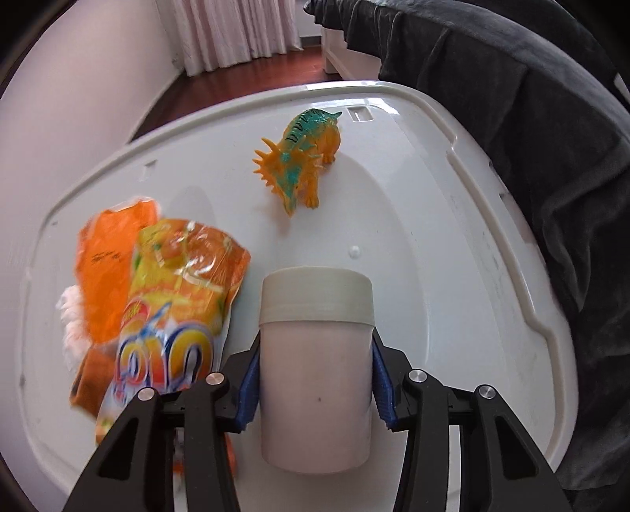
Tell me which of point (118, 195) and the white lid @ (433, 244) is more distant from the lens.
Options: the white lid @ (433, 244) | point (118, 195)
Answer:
point (118, 195)
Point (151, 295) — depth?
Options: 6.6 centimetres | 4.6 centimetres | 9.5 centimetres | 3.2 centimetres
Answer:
9.5 centimetres
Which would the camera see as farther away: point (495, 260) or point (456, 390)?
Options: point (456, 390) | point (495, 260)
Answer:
point (495, 260)
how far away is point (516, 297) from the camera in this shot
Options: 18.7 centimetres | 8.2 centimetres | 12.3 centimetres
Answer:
12.3 centimetres
